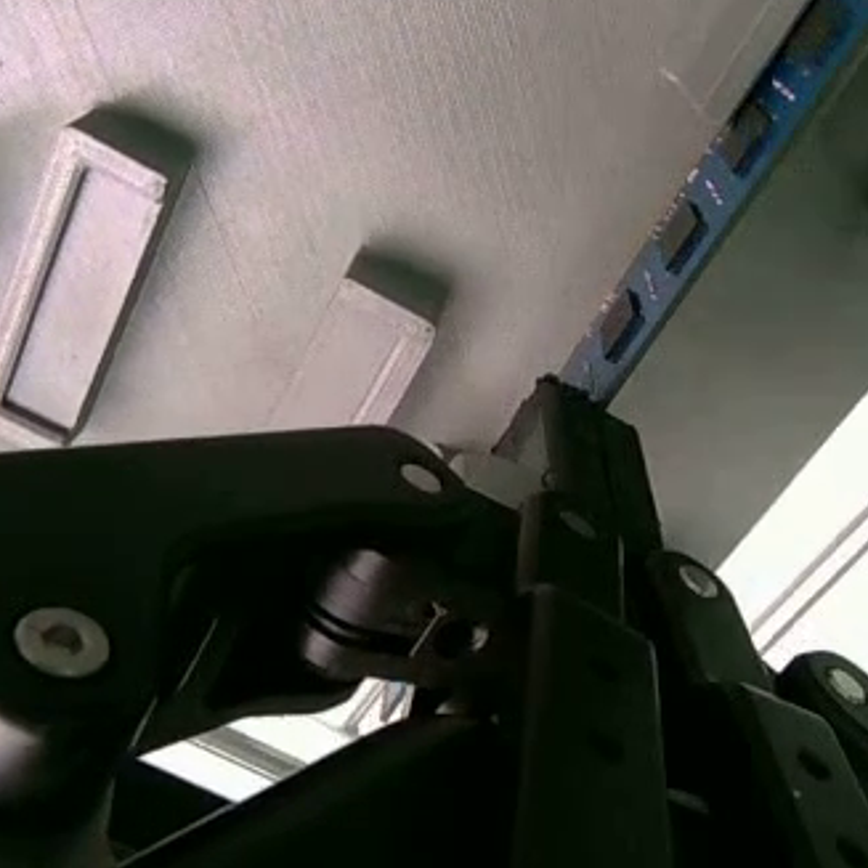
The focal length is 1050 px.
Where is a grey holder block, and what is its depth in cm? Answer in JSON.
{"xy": [115, 168], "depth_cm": 16.0}
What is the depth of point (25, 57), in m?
0.162
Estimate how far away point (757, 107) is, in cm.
14.4
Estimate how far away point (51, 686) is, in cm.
6.9
